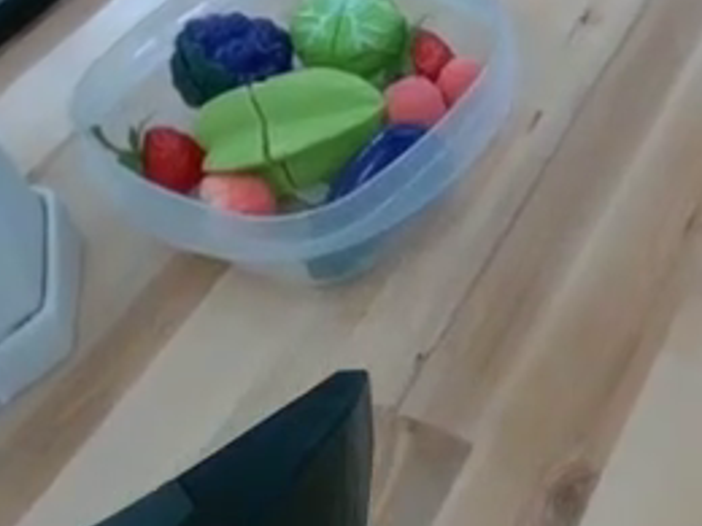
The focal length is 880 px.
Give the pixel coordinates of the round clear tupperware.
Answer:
(279, 241)

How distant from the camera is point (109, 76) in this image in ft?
1.298

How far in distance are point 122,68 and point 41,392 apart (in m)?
0.144

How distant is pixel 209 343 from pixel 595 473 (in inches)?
6.19

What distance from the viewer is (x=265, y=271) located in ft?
1.201

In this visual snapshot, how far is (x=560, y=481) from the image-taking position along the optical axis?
0.283 metres

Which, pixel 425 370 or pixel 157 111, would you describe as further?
pixel 157 111

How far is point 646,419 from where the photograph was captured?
11.39 inches

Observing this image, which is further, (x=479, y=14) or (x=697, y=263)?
(x=479, y=14)

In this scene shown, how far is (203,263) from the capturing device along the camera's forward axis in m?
0.381

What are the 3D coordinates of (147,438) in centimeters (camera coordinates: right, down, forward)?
(-7.3, 6.4, 33.2)

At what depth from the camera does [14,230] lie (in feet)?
1.122

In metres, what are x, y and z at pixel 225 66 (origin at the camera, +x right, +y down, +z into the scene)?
(-0.053, -0.085, 0.387)

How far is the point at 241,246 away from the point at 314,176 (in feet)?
0.188

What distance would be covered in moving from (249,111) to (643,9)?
0.208 metres

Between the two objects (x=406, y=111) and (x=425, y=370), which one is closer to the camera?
(x=425, y=370)

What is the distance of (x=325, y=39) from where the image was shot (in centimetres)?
39.9

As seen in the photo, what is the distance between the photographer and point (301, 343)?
0.343m
